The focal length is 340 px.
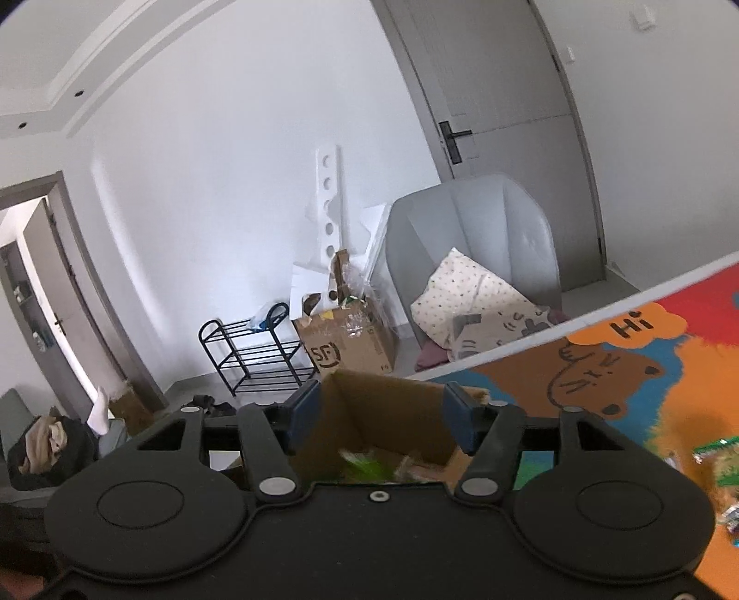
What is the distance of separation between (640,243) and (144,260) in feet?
9.581

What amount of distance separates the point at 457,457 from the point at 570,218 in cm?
188.9

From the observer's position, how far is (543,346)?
1.293 ft

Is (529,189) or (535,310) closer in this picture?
(535,310)

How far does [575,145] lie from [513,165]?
15.53 inches

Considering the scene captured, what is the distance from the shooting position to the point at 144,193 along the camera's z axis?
177.7 centimetres

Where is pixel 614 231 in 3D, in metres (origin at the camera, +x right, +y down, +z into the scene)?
(1.262, -0.396, 1.519)

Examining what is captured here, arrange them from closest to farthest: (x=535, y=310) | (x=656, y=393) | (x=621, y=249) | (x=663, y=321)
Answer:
1. (x=656, y=393)
2. (x=663, y=321)
3. (x=535, y=310)
4. (x=621, y=249)

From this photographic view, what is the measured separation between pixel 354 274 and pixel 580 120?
4.861 ft

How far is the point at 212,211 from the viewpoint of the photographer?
179.7 centimetres

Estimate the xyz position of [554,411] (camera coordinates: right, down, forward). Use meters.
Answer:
(0.171, 0.103, 0.296)

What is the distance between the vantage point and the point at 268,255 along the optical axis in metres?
1.872

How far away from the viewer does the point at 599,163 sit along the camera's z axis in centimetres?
142.3

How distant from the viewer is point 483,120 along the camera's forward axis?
1515mm

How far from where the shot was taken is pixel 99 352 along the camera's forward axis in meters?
2.085

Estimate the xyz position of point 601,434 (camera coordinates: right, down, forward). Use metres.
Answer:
(0.056, 0.033, 0.070)

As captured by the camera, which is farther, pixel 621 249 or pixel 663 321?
pixel 621 249

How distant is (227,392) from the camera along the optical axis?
2104 mm

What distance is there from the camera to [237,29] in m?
1.372

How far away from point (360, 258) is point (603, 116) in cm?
143.0

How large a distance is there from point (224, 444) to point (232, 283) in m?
2.067

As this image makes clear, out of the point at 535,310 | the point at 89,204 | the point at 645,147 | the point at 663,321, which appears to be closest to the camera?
the point at 663,321

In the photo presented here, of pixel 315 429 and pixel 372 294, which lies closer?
pixel 315 429
